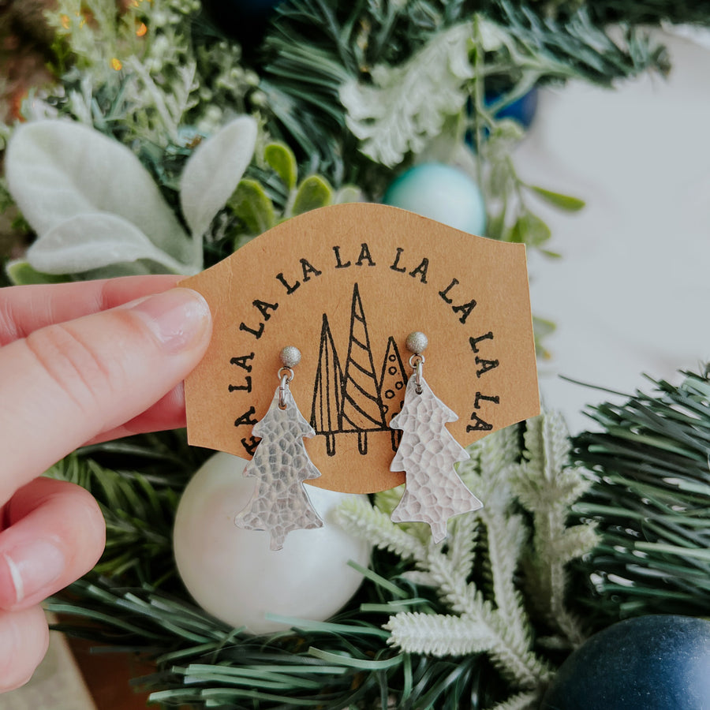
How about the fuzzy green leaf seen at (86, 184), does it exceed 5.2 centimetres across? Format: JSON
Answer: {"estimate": false}
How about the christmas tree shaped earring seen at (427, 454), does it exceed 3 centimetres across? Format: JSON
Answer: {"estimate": false}
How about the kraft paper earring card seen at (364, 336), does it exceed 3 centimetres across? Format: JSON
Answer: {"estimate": true}
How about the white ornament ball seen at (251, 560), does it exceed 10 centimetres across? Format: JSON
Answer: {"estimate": false}
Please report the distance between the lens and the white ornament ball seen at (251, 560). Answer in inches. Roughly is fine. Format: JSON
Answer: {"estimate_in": 9}
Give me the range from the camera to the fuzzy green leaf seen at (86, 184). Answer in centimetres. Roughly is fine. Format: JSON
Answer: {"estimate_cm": 27}
